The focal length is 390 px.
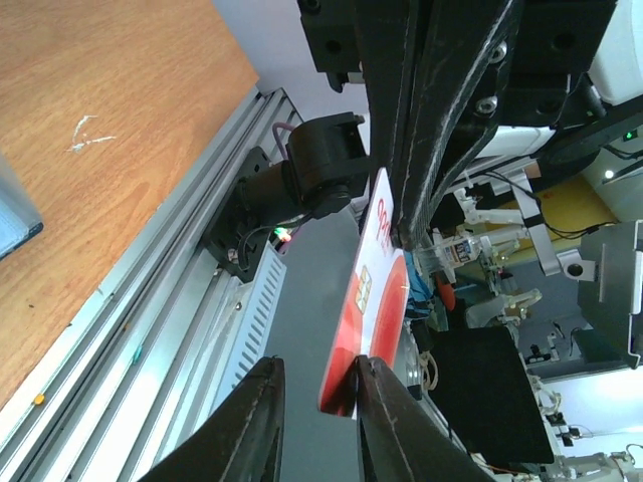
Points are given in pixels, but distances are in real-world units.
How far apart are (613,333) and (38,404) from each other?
2.225ft

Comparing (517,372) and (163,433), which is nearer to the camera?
(163,433)

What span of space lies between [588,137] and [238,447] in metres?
0.451

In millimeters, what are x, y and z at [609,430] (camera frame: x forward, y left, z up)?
(2918, -2178, -1439)

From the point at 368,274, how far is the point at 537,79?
0.104 meters

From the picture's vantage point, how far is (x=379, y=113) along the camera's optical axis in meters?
0.109

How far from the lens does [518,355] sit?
136.3 centimetres

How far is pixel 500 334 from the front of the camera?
1449 mm

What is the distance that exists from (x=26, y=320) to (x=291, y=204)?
247mm

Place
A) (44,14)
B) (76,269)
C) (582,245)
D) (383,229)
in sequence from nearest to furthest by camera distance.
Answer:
(383,229), (76,269), (44,14), (582,245)

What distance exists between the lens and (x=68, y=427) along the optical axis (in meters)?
0.223

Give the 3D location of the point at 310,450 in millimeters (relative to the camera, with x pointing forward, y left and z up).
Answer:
(402, 8, -219)

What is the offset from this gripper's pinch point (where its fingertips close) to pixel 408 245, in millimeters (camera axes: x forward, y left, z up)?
(14, -24, 32)

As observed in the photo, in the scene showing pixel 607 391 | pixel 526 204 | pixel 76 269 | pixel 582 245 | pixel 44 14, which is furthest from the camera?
pixel 607 391

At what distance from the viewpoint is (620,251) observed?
55.6cm

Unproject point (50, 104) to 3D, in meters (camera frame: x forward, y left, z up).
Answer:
(0.277, 0.190, 0.095)

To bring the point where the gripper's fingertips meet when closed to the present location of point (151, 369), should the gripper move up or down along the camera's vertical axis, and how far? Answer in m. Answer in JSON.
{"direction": "down", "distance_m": 0.059}

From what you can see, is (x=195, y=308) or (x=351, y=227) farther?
(x=351, y=227)

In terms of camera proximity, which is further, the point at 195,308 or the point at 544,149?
the point at 544,149

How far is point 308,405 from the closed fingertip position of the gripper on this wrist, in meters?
0.362

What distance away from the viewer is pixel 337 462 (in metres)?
0.437

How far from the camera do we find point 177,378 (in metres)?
0.291

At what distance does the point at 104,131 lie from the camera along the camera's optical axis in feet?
1.026

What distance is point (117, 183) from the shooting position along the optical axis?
0.306 metres

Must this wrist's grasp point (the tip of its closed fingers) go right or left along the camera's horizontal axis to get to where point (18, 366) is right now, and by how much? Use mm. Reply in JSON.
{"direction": "left", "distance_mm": 161}

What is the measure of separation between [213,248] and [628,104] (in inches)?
16.36

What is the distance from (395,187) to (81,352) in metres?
0.237
